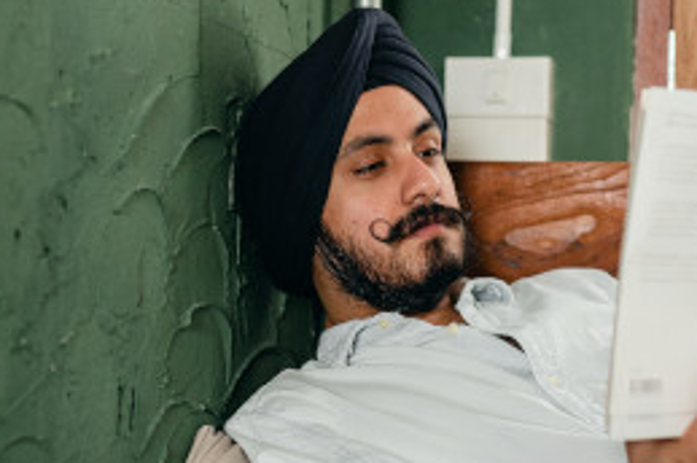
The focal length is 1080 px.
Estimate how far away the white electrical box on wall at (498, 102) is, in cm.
177.1
